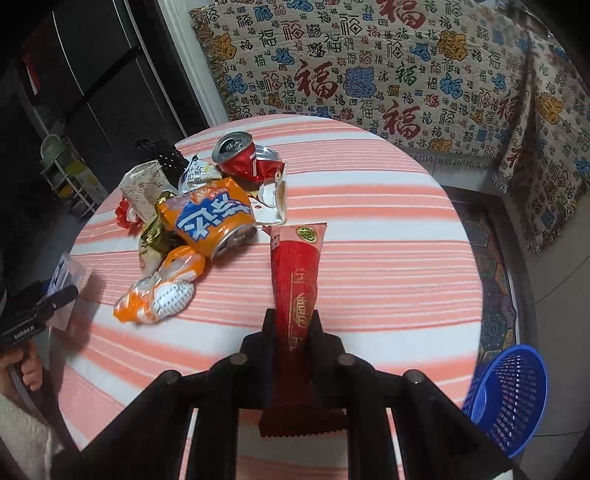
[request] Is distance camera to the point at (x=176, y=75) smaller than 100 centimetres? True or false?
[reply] True
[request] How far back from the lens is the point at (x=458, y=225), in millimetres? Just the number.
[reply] 201
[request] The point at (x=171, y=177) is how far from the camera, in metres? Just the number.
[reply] 0.258
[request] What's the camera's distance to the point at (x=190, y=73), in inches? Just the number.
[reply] 18.8
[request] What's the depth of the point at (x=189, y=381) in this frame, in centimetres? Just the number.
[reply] 7.2
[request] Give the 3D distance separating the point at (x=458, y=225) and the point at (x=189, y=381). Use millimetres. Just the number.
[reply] 271
